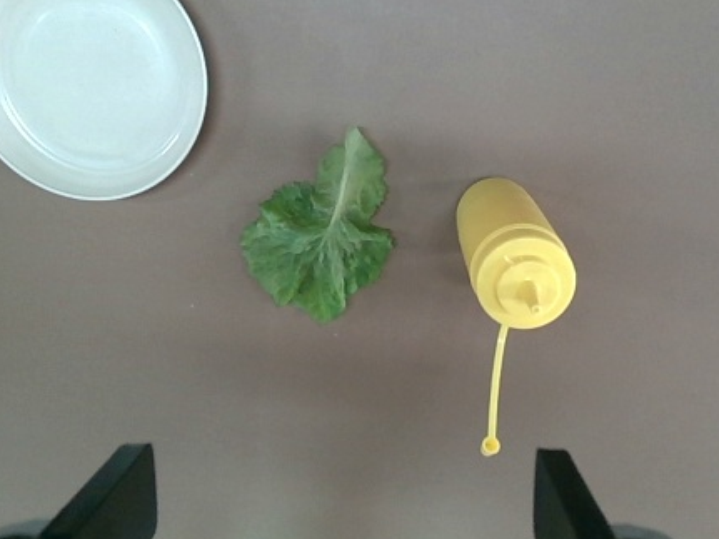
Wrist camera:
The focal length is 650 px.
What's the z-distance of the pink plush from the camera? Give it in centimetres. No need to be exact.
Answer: no pink plush in view
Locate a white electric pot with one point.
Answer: not visible
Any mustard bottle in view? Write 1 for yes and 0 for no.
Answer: 1
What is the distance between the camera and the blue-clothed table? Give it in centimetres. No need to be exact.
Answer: blue-clothed table not visible
